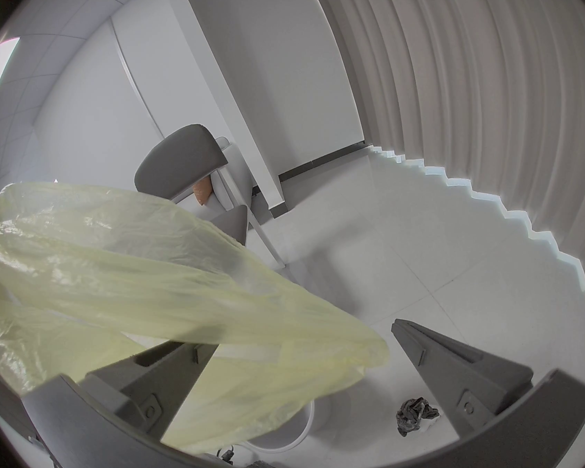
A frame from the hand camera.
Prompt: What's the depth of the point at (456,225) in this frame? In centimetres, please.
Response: 67.7

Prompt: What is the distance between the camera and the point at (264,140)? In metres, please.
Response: 1.731

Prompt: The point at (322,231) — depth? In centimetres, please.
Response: 107.4

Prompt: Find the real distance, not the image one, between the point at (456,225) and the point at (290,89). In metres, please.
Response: 1.795

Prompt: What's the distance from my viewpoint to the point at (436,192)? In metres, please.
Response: 0.903

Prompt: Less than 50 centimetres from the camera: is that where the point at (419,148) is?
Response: nope

